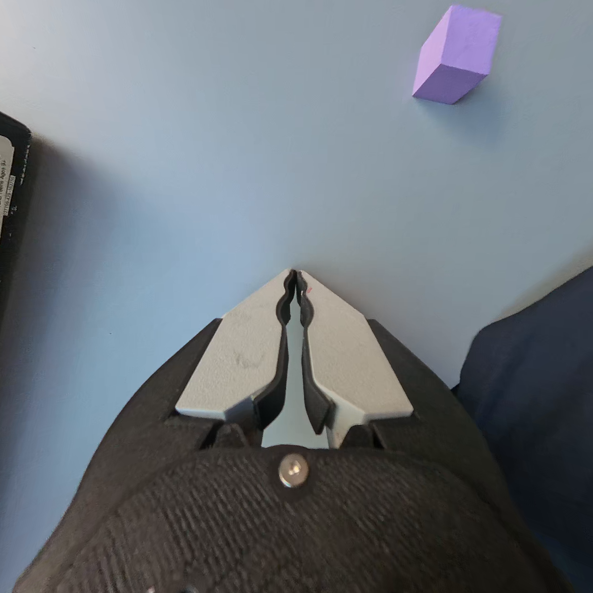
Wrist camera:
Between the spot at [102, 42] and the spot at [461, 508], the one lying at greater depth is the spot at [102, 42].
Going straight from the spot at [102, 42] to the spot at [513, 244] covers 26.0 cm.
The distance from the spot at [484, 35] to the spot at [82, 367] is 27.7 cm.
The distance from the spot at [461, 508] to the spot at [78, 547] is 6.7 cm.
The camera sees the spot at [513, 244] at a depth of 16.3 cm.
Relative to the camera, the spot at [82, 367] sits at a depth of 15.2 cm.
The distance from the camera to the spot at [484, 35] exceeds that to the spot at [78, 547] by 7.5 cm.
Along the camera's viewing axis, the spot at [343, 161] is 14.6 cm out.
